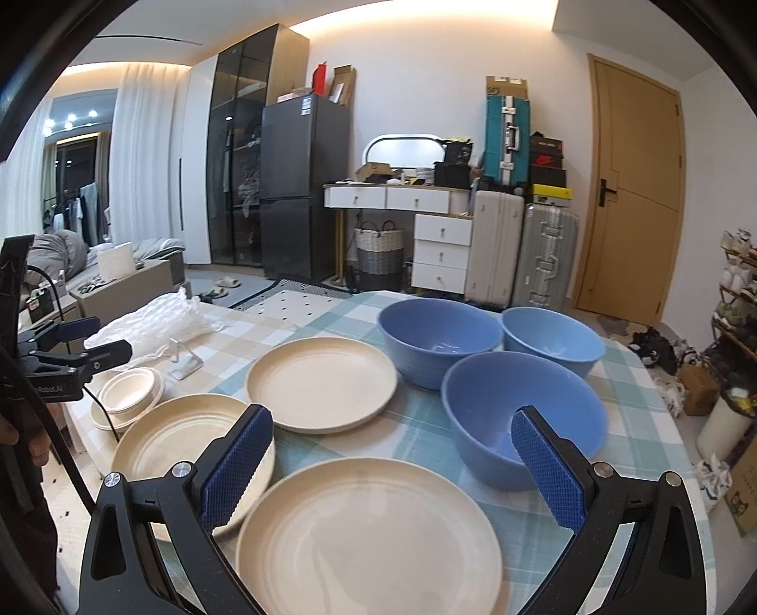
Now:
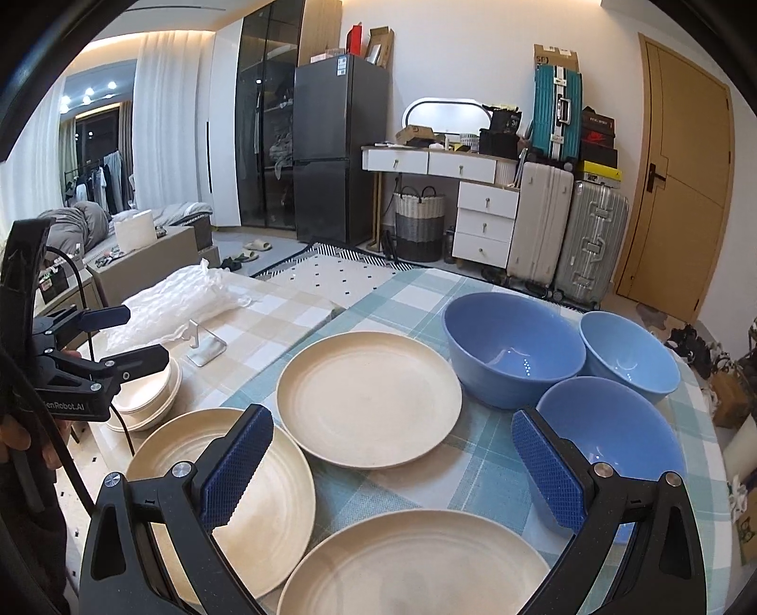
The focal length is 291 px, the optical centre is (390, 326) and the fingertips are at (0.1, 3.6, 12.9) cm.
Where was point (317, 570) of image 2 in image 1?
[273, 514]
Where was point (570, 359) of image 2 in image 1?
[488, 342]
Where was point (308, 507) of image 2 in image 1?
[268, 470]
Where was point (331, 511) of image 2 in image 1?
[287, 469]
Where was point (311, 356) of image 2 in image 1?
[274, 358]
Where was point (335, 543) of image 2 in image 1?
[290, 486]
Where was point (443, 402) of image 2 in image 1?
[383, 386]
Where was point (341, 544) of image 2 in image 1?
[296, 487]
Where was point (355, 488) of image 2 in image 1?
[308, 451]
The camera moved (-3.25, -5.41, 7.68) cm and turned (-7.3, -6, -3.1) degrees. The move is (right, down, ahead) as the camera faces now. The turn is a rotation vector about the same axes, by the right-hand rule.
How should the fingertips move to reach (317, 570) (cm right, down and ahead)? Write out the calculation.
Same point in image 1: (273, 514)
Lens distortion: too large to triangulate
Depth ≈ 15.7 cm
Right of the camera ≈ -5.5 cm
Down from the camera ≈ 18.6 cm
From the fingertips = (right, down, depth) − fingertips = (-5.5, 18.6, 15.7) − (0.1, 3.6, 12.9) = (-5.6, 15.0, 2.8) cm
Would closing now pinch that exact spot? no
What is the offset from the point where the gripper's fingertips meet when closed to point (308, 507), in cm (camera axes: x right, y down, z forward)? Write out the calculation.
Same point in image 1: (268, 470)
Lens distortion: too large to triangulate
Depth ≈ 19.0 cm
Right of the camera ≈ -6.5 cm
Down from the camera ≈ 14.3 cm
From the fingertips = (right, down, depth) − fingertips = (-6.5, 14.3, 19.0) − (0.1, 3.6, 12.9) = (-6.6, 10.7, 6.1) cm
Would closing now pinch that exact spot? no
